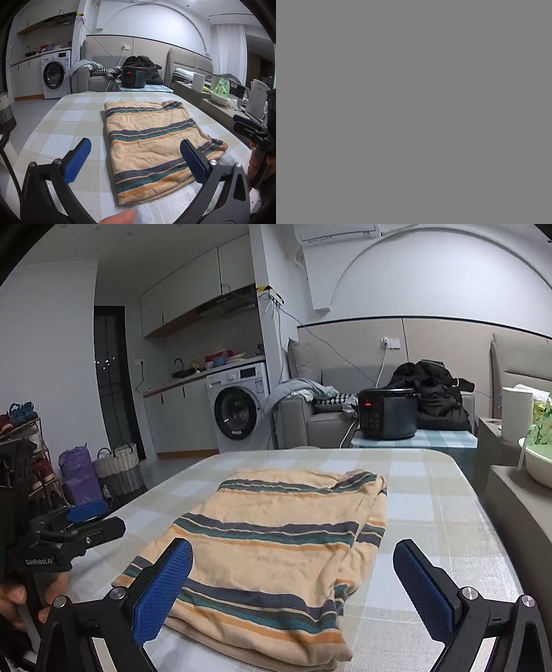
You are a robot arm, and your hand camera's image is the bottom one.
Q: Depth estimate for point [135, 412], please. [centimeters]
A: 282.3 centimeters
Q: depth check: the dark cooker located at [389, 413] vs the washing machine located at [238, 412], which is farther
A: the washing machine
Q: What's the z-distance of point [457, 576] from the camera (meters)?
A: 0.153 meters
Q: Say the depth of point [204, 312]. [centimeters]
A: 259.1 centimeters
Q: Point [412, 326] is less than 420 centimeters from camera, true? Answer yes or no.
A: yes
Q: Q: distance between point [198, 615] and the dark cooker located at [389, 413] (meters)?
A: 1.014 meters
